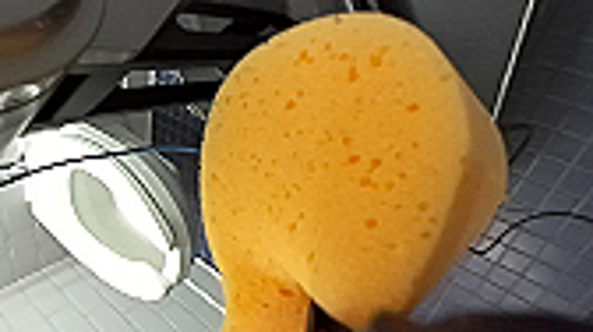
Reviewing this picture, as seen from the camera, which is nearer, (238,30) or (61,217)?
(238,30)

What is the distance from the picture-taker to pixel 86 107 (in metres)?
0.218

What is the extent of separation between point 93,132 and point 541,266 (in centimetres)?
103.1

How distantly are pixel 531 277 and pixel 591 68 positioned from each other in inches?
16.97

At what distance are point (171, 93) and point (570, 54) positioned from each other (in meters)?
0.661

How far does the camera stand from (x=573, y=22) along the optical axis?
521 millimetres

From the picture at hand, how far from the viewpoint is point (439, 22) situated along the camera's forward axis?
0.372 meters

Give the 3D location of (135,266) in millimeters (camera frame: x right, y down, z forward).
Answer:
(-382, 246, 770)

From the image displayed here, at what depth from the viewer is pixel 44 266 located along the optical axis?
117.2 centimetres

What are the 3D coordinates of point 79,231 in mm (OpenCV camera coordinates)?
(-584, 175, 858)

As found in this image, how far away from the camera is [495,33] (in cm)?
34.9

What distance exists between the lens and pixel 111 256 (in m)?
0.817

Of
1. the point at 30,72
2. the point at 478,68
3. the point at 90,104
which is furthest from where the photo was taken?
the point at 478,68

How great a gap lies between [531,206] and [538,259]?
12.4 centimetres

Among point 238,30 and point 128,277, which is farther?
point 128,277

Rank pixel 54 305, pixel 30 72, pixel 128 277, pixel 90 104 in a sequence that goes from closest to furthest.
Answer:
pixel 30 72 < pixel 90 104 < pixel 128 277 < pixel 54 305

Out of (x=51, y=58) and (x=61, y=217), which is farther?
(x=61, y=217)

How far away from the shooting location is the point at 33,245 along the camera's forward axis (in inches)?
43.65

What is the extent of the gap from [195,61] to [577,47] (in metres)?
0.659

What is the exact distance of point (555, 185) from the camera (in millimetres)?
599

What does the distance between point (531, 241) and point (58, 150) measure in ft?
3.573

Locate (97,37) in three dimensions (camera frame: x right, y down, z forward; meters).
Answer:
(-0.090, -0.062, 0.144)

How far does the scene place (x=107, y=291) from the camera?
116.5cm
